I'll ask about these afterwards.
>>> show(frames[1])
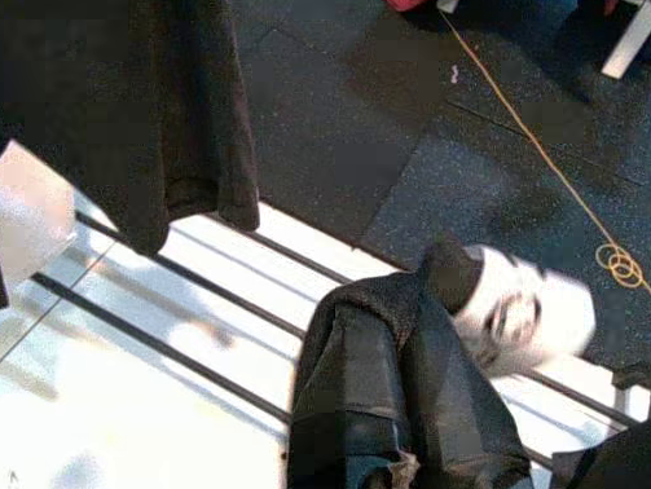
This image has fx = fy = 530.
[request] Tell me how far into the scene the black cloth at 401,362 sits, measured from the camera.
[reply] 7.4 cm
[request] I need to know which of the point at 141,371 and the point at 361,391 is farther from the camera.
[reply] the point at 141,371
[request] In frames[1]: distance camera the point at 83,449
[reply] 72.8 cm
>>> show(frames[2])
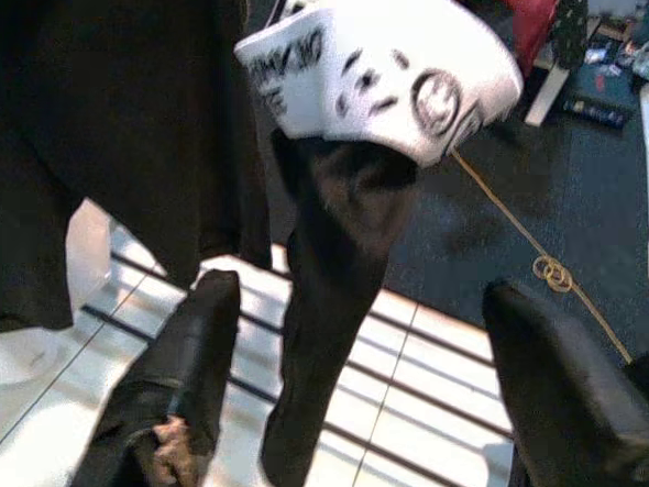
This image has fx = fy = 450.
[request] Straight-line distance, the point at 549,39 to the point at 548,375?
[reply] 116.7 cm
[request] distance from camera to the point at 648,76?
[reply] 142.8 cm
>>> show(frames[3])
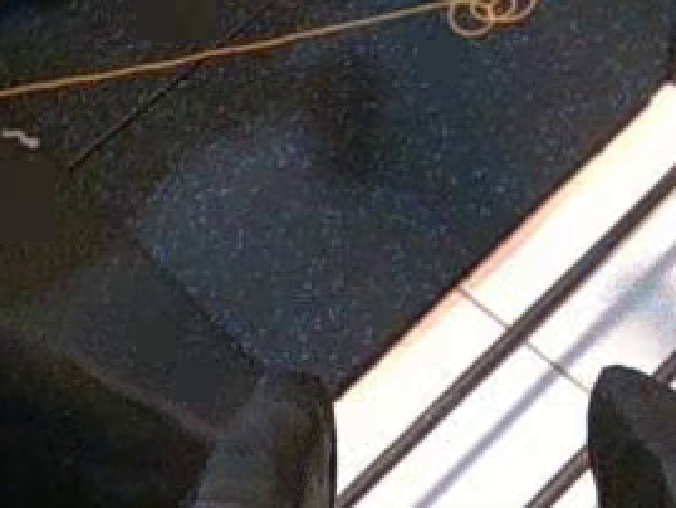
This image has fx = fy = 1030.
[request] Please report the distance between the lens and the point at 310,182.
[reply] 100.6 cm
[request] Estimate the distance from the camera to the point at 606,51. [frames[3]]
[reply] 98.7 cm
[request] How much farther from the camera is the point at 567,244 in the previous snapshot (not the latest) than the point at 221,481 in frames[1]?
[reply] 32.8 cm
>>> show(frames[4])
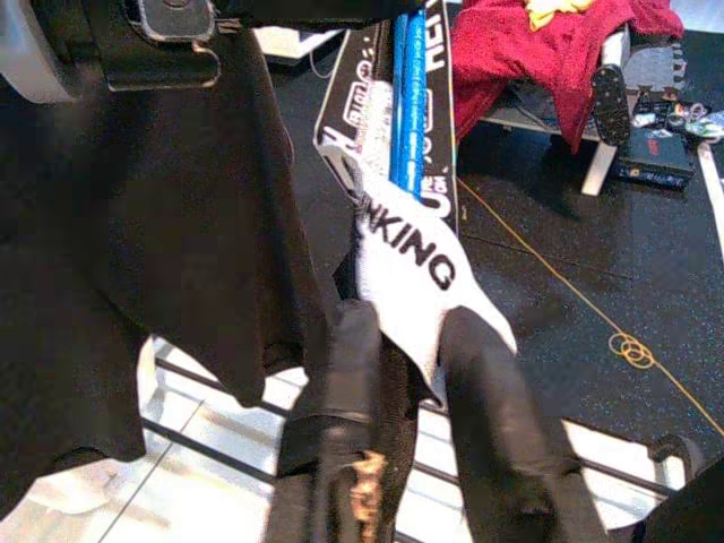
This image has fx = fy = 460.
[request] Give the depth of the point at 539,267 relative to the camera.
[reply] 113.4 cm
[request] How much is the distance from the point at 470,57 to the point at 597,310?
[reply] 66.2 cm
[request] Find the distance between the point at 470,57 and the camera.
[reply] 107.3 cm
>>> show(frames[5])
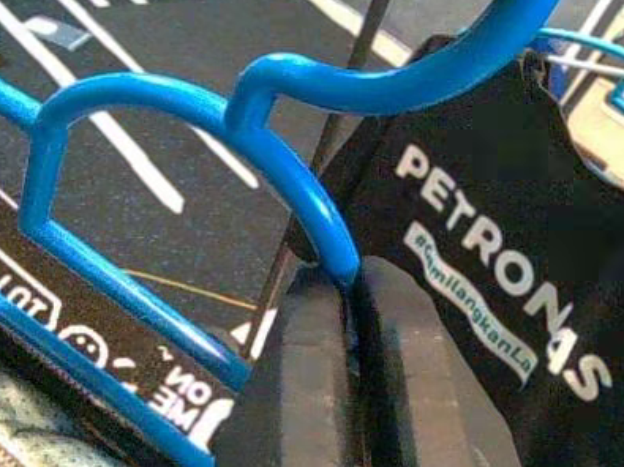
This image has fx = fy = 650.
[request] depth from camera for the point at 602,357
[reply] 47.0 cm
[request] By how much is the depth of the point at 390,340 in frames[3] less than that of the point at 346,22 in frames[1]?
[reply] 31.3 cm
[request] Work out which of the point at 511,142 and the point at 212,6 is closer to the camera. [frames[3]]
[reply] the point at 511,142
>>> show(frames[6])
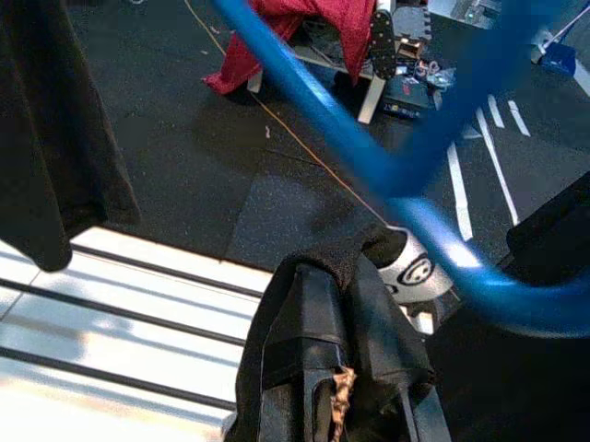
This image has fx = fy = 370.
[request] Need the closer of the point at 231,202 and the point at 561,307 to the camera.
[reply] the point at 561,307
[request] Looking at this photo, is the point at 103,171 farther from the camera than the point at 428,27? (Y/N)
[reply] N
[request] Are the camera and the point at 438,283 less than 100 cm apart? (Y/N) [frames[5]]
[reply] Y
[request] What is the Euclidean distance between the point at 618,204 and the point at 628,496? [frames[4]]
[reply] 80.6 cm
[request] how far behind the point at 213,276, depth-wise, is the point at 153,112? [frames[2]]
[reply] 29.0 cm
